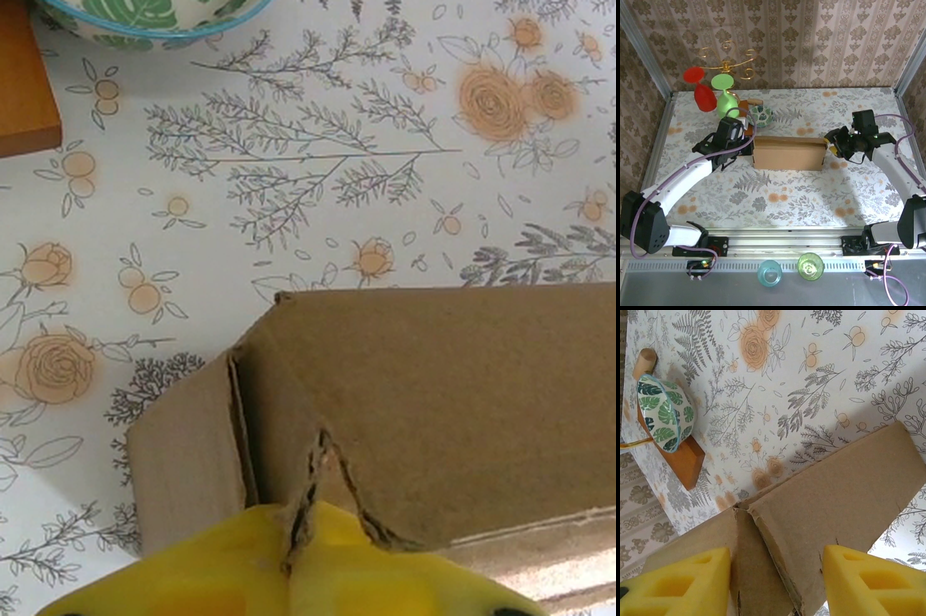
Query: How much more must the gripper move forward for its fingers to be level with the box seen at [523, 401] in inches? Tell me briefly.
Result: 0.6 inches.
Query: Should the hand be moved left or right to match up with the box seen at [523, 401]? Tell me briefly.
Result: Should be right.
